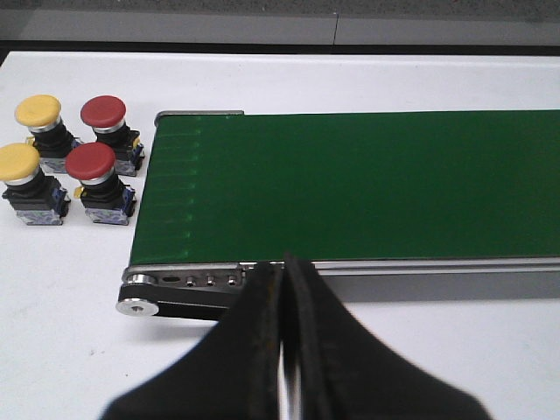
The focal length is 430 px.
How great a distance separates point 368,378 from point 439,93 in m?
0.507

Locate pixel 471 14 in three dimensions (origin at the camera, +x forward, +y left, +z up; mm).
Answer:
(512, -225, 208)

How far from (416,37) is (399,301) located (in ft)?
1.151

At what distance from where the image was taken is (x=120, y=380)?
0.317 meters

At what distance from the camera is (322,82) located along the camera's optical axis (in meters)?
0.525

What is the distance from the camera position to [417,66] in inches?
21.42

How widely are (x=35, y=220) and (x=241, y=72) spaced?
0.285 m

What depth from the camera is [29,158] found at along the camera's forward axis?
0.344 meters

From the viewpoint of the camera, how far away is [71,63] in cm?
53.7

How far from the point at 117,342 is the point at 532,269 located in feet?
1.023

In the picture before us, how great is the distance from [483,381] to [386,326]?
77mm

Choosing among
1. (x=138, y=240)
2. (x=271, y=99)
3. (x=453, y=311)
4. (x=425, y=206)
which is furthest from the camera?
(x=271, y=99)

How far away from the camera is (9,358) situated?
324 millimetres

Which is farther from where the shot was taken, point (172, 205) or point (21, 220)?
point (21, 220)

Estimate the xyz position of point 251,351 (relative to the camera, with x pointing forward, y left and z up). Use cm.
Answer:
(6.9, 0.5, -2.6)

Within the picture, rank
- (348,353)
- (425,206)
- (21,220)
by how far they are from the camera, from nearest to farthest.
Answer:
(348,353)
(425,206)
(21,220)

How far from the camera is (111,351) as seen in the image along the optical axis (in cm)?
32.9

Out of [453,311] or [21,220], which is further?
[21,220]

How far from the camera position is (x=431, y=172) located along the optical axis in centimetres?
34.9

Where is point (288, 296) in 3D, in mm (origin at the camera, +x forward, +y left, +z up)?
(107, -2, -26)

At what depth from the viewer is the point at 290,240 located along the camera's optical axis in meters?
0.309

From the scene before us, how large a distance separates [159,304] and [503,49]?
1.731 feet

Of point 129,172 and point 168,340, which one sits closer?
point 168,340
